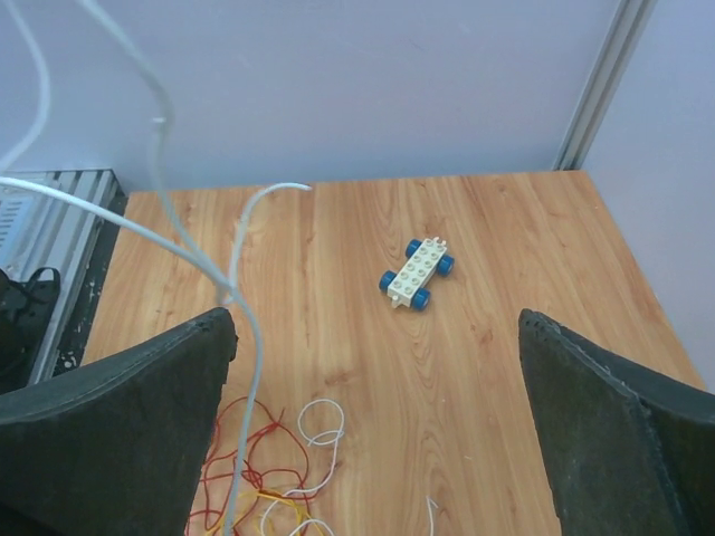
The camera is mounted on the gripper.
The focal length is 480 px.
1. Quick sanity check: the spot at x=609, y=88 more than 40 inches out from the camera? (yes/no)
no
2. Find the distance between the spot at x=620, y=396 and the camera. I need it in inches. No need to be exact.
3 inches
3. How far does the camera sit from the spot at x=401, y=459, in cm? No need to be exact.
48 centimeters
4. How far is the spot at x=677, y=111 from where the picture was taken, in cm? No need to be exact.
54 centimeters
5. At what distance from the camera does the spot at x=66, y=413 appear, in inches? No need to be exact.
3 inches
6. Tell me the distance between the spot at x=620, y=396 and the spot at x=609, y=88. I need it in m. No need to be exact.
0.72 meters
